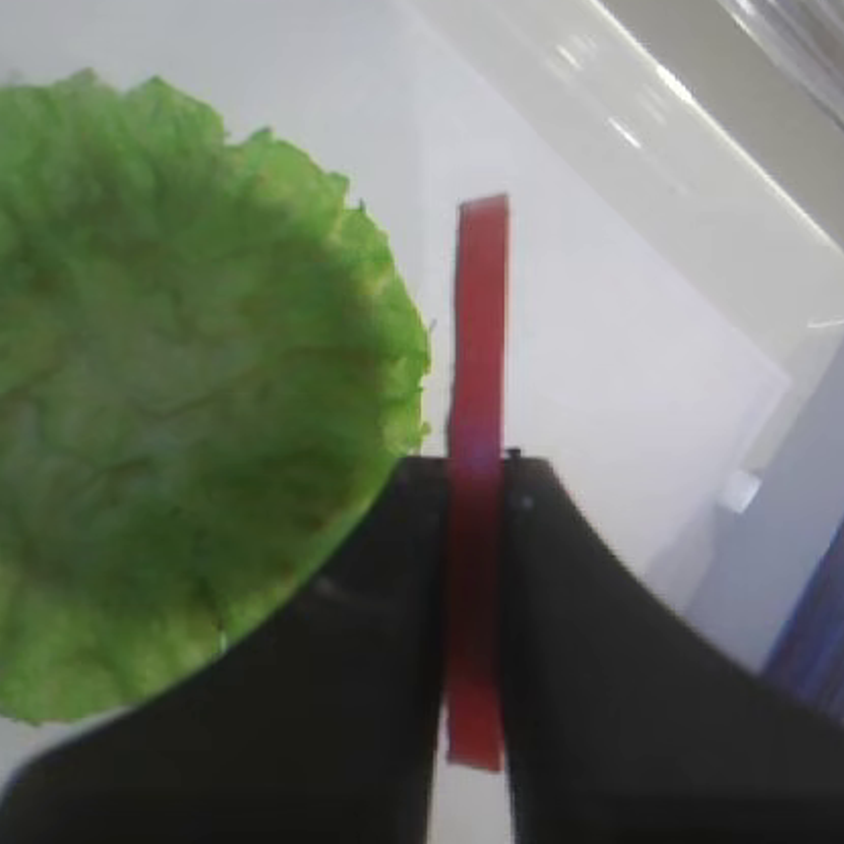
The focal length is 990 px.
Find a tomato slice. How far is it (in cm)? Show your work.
Location: (478, 383)
Edge pixels: (472, 765), (479, 200)
Size in pixels = √((479 − 472)² + (765 − 200)²) = 565 px
Physical size ≈ 6.9 cm
Distance from the camera = focal length × physical size ÷ size in pixels = 990 × 6.9 ÷ 565 = 12.1 cm
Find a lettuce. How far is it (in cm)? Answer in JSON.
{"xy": [106, 399], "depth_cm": 18.6}
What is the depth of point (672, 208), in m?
0.263
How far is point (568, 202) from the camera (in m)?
0.250
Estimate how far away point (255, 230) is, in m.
0.196
